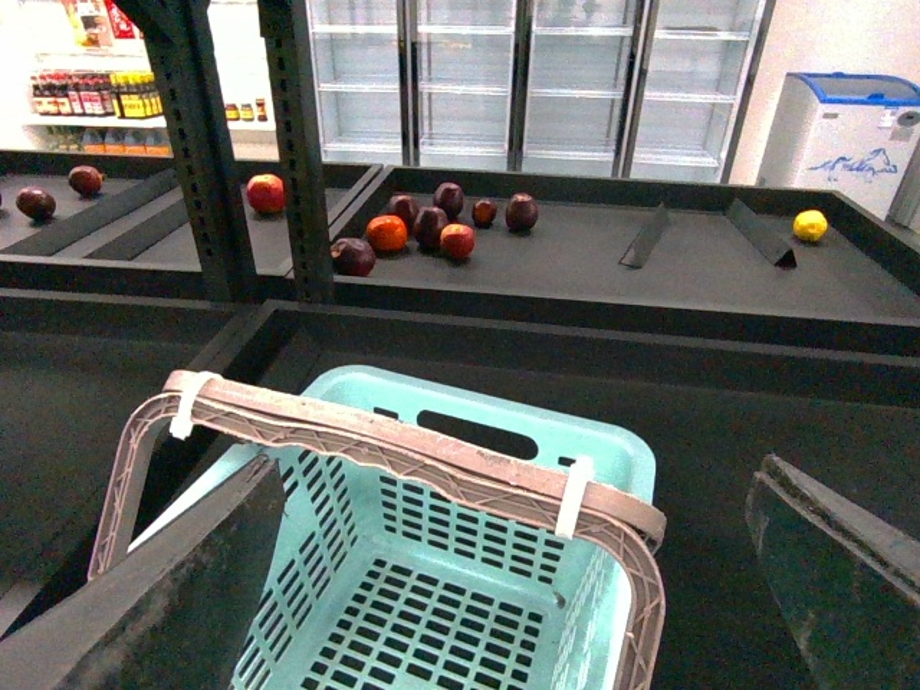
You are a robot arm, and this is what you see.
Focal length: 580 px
With respect to the fingers, the basket at (623, 457) is located on the right.
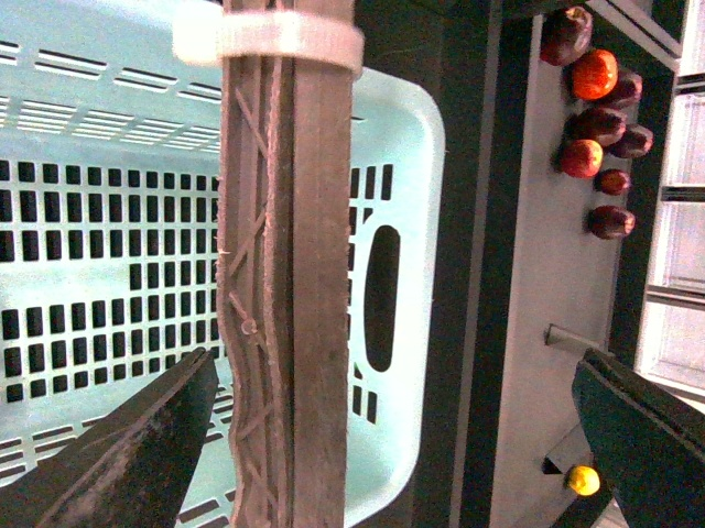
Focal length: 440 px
With respect to the fingers, the brown handles at (288, 286) is located on the left.
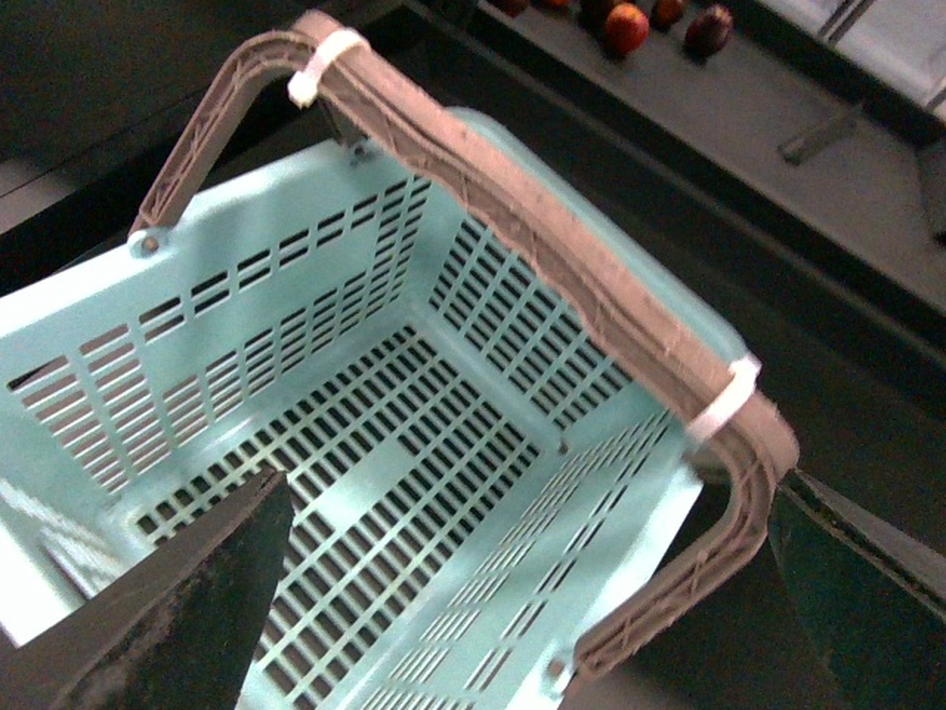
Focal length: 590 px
With respect to the fingers, the tied brown handles at (591, 281) is located on the right.
